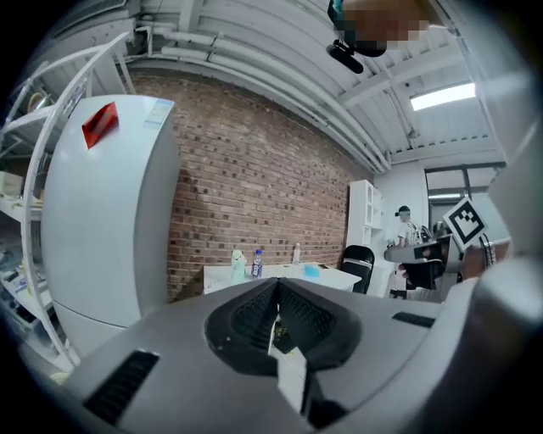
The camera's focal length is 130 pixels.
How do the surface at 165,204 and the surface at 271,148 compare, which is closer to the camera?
It looks like the surface at 165,204 is nearer.

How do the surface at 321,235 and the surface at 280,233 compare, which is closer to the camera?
It looks like the surface at 280,233 is nearer.

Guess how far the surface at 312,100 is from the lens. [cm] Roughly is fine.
Its depth is about 110 centimeters.

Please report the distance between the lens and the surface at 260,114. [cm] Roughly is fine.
Roughly 111 centimeters.

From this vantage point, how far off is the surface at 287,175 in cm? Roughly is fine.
Roughly 126 centimeters from the viewpoint.

